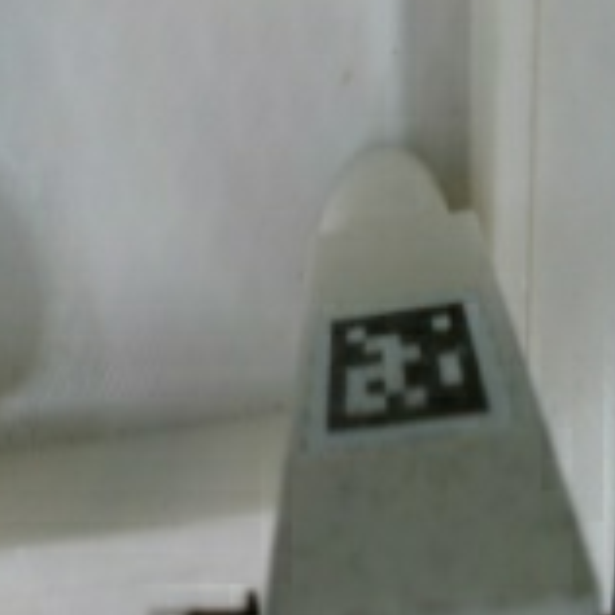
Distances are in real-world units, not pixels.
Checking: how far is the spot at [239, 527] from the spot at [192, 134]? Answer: Roughly 5.0 centimetres in a straight line.
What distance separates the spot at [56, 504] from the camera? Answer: It's about 14.5 centimetres away.
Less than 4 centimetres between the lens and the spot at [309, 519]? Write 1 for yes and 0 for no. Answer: 0
